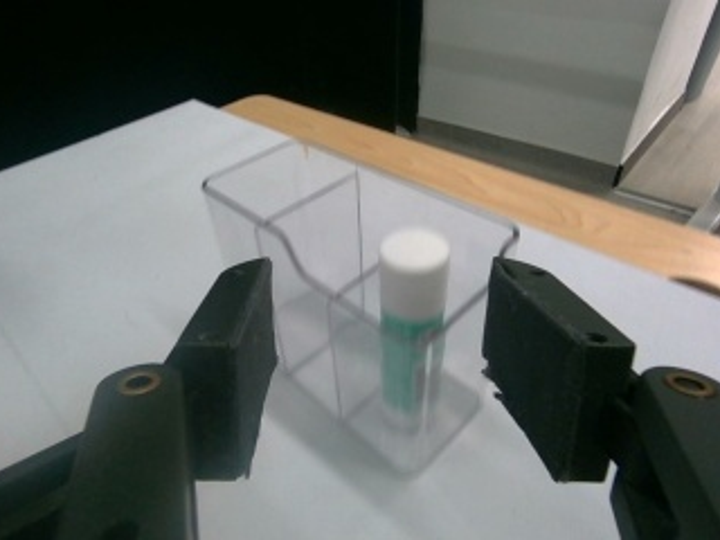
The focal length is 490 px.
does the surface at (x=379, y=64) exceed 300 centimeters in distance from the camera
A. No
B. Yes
A
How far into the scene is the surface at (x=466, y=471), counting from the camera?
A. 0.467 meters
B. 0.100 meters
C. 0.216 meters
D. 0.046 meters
C
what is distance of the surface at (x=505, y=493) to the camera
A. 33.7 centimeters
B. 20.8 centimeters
B
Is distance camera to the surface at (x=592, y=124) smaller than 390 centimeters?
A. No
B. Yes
B
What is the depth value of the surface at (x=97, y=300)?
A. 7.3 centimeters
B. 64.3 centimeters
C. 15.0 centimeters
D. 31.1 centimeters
D
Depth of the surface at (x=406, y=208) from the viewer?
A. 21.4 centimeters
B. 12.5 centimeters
A
